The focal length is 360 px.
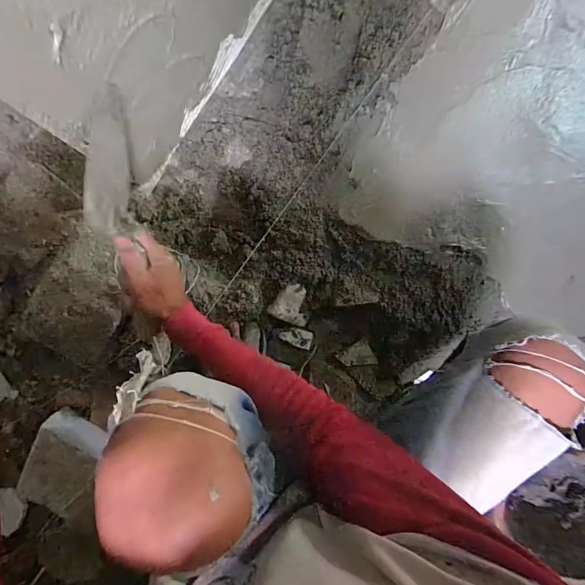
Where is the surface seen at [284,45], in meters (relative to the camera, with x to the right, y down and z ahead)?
(-0.013, -0.379, 0.573)

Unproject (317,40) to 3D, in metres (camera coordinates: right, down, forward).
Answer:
(0.039, -0.390, 0.580)

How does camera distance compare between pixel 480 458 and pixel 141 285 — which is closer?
pixel 480 458

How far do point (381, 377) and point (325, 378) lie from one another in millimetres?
111

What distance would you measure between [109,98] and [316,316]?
1.437 feet

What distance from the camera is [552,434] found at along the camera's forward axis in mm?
347

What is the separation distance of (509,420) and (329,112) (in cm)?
49.1

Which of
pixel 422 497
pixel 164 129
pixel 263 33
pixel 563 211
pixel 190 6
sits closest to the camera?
pixel 422 497

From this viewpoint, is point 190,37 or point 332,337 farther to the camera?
point 332,337

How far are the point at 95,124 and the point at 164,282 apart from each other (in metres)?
0.19

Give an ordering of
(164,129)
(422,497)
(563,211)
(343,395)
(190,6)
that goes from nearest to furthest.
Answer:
1. (422,497)
2. (190,6)
3. (164,129)
4. (343,395)
5. (563,211)

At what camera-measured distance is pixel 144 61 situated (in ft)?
1.40

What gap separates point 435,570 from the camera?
22.4 centimetres

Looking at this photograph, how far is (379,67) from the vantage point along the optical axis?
588mm

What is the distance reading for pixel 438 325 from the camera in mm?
645

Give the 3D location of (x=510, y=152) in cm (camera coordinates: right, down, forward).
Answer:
(39.1, -25.0, 66.4)

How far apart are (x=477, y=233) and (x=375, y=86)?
0.965ft

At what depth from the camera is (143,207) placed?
23.66 inches

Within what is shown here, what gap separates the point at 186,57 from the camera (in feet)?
1.59

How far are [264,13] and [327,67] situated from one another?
0.13m

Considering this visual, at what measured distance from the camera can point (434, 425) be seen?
1.367 feet

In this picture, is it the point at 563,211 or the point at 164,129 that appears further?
the point at 563,211

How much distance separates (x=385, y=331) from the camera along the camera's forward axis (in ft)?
2.19
